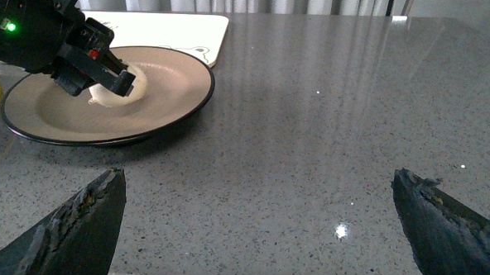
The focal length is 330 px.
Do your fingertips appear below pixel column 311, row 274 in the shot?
no
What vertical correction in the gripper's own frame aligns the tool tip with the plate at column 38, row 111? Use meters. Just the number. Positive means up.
-0.107
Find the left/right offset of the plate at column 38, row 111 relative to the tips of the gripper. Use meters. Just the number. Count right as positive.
-0.202
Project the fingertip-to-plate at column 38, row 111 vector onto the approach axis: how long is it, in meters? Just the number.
0.213
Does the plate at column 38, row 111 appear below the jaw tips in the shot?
no
